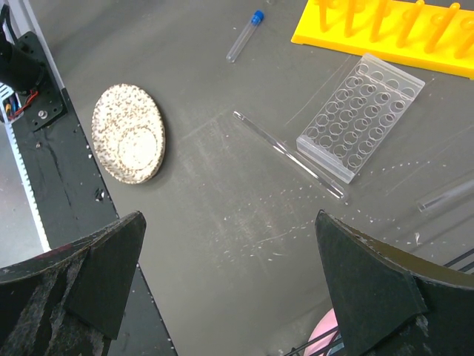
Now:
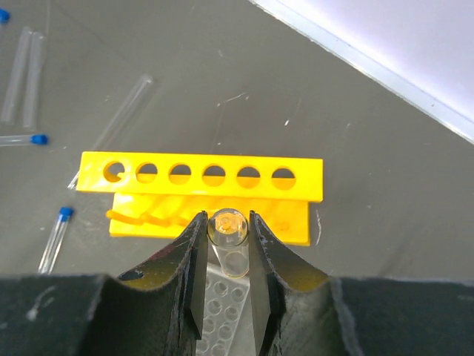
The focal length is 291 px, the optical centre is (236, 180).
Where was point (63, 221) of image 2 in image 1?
[253, 24]
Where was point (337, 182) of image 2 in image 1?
out of view
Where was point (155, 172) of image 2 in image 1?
out of view
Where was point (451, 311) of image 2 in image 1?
on the gripper
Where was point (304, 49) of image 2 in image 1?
out of view
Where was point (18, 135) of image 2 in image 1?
out of view
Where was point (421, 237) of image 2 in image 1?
out of view
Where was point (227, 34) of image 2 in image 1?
out of view
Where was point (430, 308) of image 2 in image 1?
on the gripper
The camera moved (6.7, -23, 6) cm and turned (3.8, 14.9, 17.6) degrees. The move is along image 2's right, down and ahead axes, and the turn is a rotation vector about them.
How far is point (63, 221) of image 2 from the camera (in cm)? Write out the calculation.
Match in image 1: (253, 24)
Lens distortion: small
Without the rotation = (253, 24) rotated by (-3.8, -14.9, -17.6) degrees = (132, 56)
Parallax in y = 56 - 221 = -165 px
Pixels from centre = 56 - 180 = -124 px
Depth = (focal length × move down - pixels from centre × move ahead) / parallax = (291 × (-23) - (-124) × 6) / (-165) = (-6693 - (-744)) / (-165) = -5949 / (-165) = 36.1 cm
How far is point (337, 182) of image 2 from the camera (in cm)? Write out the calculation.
Match in image 1: out of view, so can't triangulate
Depth by eye ≈ 35.1 cm
